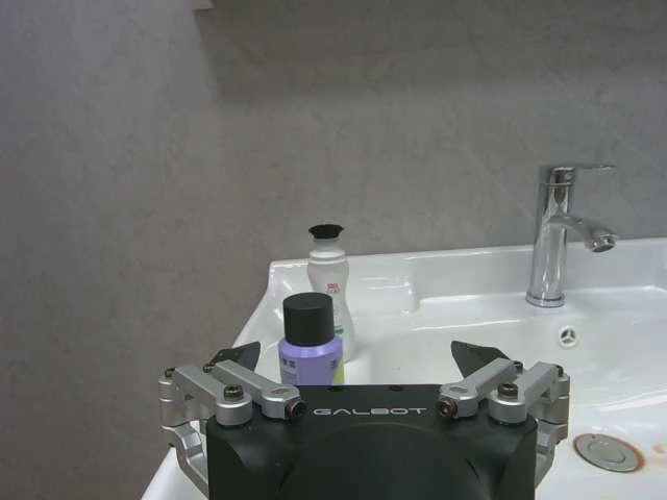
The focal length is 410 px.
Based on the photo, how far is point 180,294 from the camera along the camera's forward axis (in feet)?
2.189

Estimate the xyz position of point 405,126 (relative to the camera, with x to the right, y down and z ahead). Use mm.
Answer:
(101, -187, 588)

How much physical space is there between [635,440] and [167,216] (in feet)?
2.261

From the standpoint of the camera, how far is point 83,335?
27.20 inches

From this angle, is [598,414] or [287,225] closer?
[598,414]

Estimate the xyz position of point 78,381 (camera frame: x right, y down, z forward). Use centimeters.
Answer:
(-45.0, 21.9, 71.1)

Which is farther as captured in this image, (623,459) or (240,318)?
(240,318)

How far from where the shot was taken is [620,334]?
0.525 meters

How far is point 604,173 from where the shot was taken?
0.602 metres

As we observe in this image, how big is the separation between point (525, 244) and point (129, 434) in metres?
0.753

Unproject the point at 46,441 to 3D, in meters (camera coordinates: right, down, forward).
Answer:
(-0.527, 0.336, 0.739)

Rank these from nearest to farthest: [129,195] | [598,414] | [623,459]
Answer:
[623,459], [598,414], [129,195]

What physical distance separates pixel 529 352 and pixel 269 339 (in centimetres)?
33.3

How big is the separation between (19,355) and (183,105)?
52.2cm

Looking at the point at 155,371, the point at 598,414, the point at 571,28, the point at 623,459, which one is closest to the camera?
the point at 623,459

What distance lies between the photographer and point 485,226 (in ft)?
2.026

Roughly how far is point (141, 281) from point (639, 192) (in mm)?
785

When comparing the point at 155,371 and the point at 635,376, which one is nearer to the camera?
the point at 635,376

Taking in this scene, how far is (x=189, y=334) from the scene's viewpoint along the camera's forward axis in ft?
2.243

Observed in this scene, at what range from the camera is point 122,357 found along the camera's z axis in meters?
0.698

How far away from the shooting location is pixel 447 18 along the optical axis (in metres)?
0.553

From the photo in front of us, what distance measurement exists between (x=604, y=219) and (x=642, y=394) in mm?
254

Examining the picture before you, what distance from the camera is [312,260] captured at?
417 millimetres
